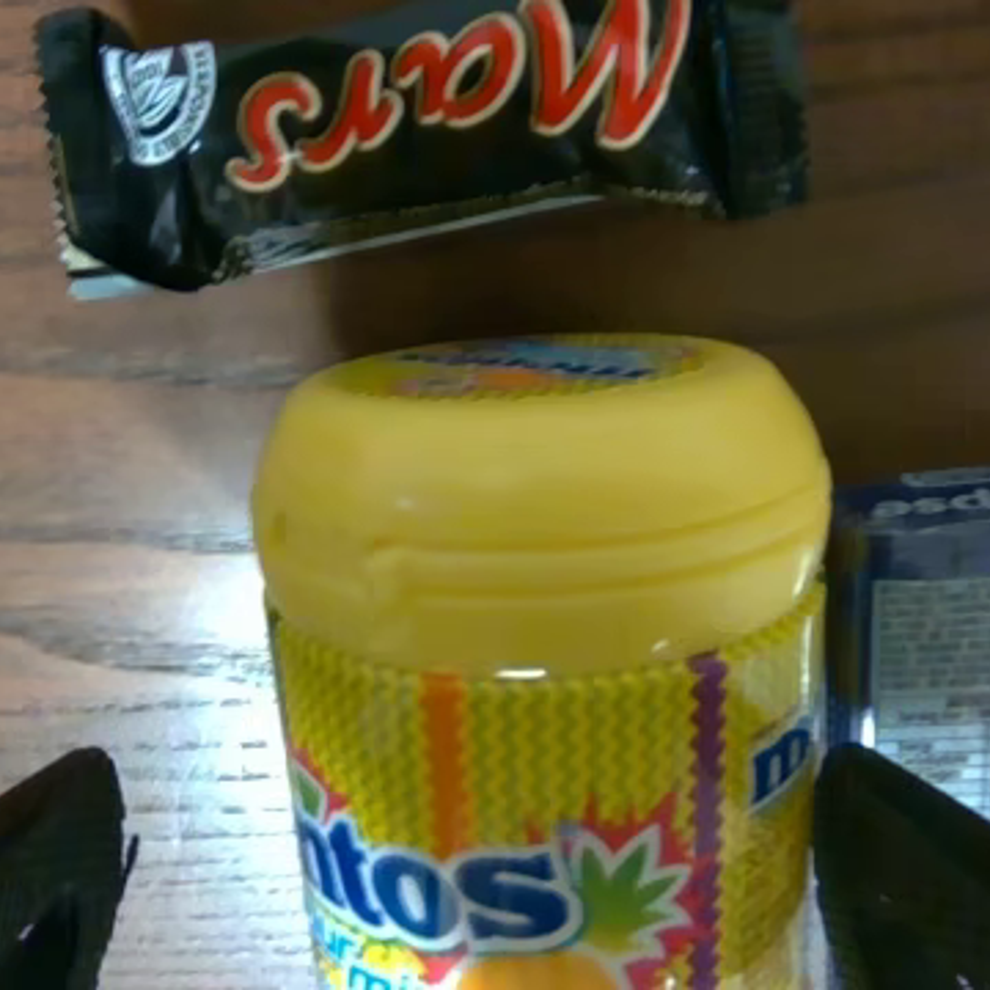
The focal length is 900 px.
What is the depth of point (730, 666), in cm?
7.2
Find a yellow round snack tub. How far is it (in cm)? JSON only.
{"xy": [545, 496], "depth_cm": 6.8}
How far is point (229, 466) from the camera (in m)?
0.126
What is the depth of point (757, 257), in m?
0.113
